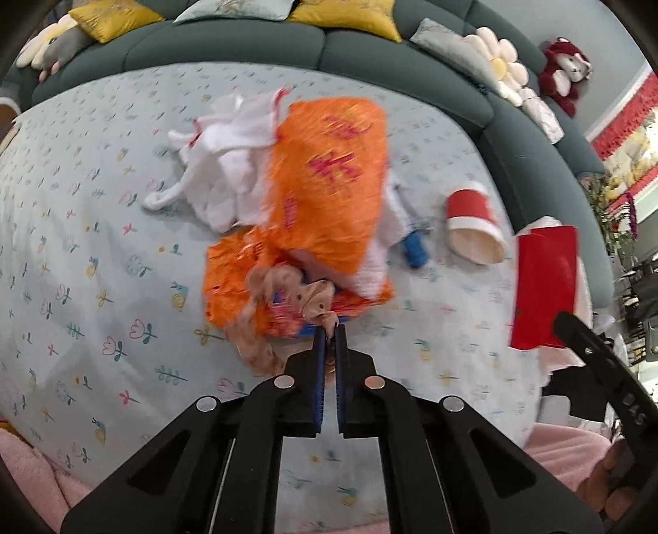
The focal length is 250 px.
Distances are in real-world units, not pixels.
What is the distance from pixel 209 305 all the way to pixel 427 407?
0.142 m

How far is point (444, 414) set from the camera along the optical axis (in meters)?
0.058

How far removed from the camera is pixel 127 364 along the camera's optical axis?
126 millimetres

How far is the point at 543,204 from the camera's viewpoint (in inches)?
21.33

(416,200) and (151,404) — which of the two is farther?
(416,200)

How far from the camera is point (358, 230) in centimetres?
15.3

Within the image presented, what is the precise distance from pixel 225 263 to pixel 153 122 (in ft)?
0.746

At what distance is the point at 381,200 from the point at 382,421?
5.38 inches

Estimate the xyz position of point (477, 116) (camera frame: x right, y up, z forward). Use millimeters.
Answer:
(564, 575, 720)

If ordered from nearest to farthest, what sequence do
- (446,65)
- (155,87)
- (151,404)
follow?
1. (151,404)
2. (155,87)
3. (446,65)

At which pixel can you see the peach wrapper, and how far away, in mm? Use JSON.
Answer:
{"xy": [287, 295], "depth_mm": 149}

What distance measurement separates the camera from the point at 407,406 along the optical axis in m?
0.063

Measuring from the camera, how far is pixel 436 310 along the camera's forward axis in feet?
0.686

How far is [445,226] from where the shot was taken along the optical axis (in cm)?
25.5

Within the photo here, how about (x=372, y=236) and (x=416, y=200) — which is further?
(x=416, y=200)

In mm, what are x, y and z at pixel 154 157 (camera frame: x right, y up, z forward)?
(-180, 112, 196)

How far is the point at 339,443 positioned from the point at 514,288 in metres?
0.263

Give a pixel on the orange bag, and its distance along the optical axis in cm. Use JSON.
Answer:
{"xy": [329, 173], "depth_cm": 15.0}

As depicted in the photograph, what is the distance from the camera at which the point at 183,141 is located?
193mm
